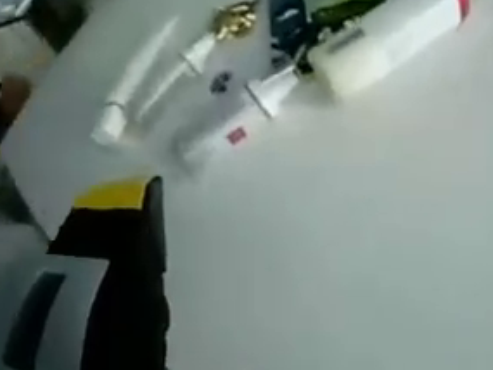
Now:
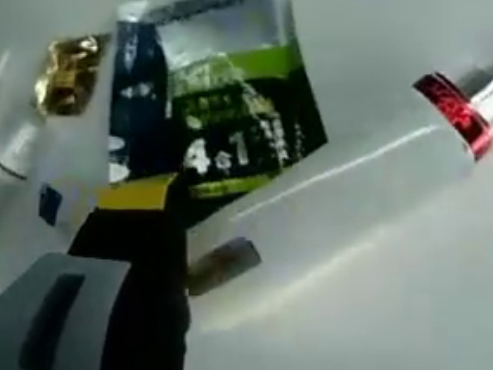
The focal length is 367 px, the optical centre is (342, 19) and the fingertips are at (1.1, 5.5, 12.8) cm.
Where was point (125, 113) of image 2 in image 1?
[280, 26]
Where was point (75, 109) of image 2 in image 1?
[242, 32]
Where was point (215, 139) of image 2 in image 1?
[336, 25]
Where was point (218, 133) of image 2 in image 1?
[338, 22]
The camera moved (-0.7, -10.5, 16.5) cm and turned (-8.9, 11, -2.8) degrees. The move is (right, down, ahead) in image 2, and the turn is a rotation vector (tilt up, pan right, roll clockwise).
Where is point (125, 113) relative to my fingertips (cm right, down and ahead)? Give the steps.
In image 1: (280, 26)
Lens distortion: too large to triangulate
Depth ≈ 17.2 cm
Right of the camera ≈ -11.9 cm
Down from the camera ≈ 5.1 cm
From the fingertips = (right, down, depth) - fingertips = (-11.9, 5.1, 17.2) - (1.1, 5.5, 12.8) = (-13.0, -0.4, 4.4) cm
If I closed now, would that point be between the fingertips? no
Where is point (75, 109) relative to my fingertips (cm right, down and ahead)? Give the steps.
In image 1: (242, 32)
Lens distortion: too large to triangulate
Depth ≈ 18.0 cm
Right of the camera ≈ -16.7 cm
Down from the camera ≈ 5.6 cm
From the fingertips = (right, down, depth) - fingertips = (-16.7, 5.6, 18.0) - (1.1, 5.5, 12.8) = (-17.8, 0.1, 5.2) cm
If I closed now, would that point be between the fingertips? no
